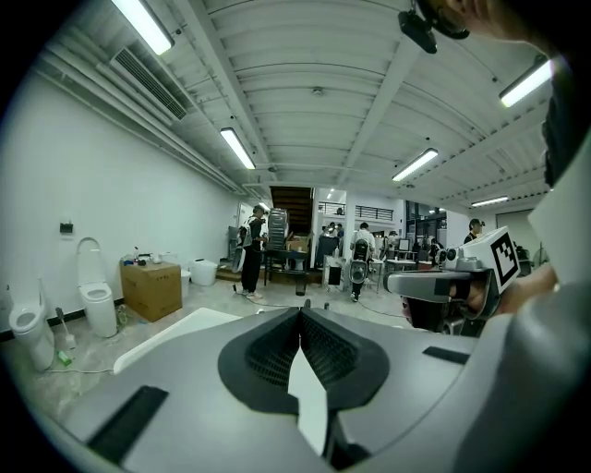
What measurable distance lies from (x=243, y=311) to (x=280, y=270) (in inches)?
62.44

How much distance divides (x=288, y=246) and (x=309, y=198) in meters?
1.775

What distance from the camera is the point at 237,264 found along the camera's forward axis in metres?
2.320

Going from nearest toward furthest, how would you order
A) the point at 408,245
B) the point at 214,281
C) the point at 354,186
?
the point at 214,281 → the point at 354,186 → the point at 408,245

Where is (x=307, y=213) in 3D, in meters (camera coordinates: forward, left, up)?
(4.618, -0.309, 0.807)

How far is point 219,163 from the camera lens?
2.979 metres

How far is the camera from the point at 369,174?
308.8cm

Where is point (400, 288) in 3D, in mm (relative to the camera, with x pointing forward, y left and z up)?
(139, -121, -60)

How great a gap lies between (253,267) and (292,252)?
1065 mm

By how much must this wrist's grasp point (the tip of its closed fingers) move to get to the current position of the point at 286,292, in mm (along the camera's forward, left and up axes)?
(2774, 247, -1122)

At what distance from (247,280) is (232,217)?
2.811 m

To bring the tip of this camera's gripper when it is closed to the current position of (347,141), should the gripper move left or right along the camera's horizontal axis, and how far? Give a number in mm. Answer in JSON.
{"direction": "right", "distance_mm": 867}

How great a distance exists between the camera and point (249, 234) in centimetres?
230.1

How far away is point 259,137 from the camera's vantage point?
201.3 centimetres

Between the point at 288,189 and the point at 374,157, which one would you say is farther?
the point at 288,189

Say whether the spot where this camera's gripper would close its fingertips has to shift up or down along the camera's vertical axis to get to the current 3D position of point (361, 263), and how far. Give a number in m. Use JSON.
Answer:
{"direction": "down", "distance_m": 0.456}

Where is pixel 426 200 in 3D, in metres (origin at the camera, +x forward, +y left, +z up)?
(3.415, -4.058, 1.203)

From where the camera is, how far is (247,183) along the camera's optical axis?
391.1 centimetres

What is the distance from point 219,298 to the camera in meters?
2.207

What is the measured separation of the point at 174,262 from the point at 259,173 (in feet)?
9.617

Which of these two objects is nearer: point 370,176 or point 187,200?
point 187,200

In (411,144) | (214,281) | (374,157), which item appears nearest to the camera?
(411,144)

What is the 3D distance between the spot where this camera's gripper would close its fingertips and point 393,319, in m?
2.620

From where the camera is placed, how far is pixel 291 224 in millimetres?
4770

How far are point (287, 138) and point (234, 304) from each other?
9.997ft

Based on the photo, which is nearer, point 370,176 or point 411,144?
point 411,144

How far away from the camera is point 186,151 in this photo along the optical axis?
71.78 inches
